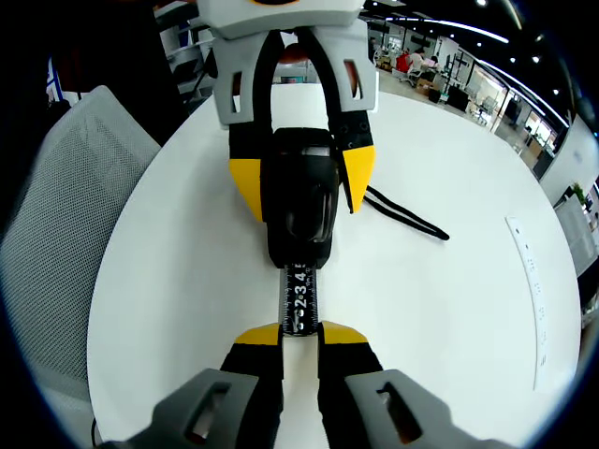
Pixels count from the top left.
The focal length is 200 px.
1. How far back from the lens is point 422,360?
The z-distance from the camera to point 422,360 is 0.110m.
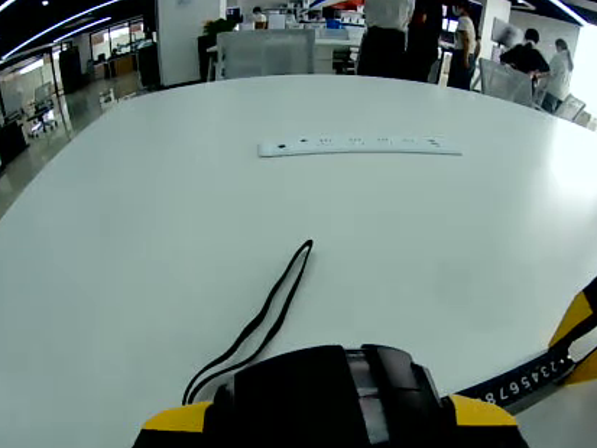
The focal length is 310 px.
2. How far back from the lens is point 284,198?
The z-distance from the camera to point 284,198 is 0.297m.
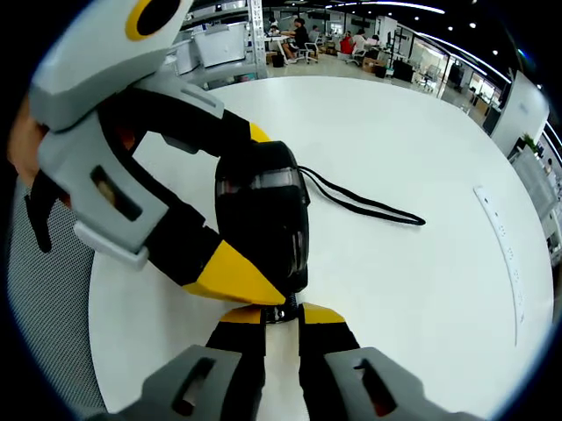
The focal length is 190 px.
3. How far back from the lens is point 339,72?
The z-distance from the camera to point 339,72 is 2.694m.
